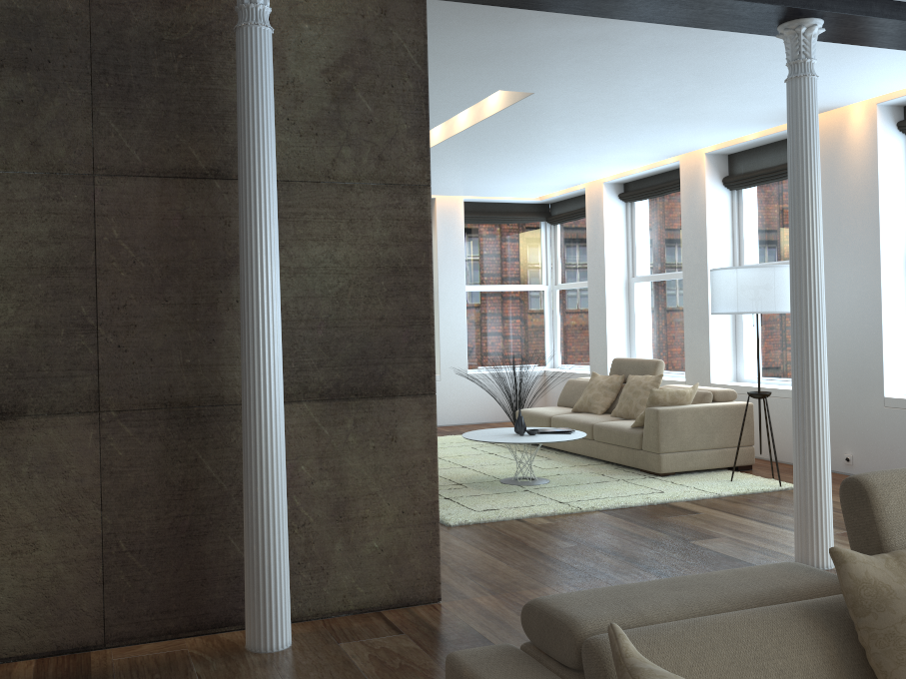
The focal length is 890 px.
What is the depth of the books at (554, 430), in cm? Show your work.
Endpoints: (529, 431), (573, 430)
Actual span: about 36.8 cm
Span in the image = sqrt((573 - 529)^2 + (431 - 430)^2) = 44 px
Distance from the camera = focal length * actual span / span in the image = 890 * 36.8 / 44 = 744.4 cm
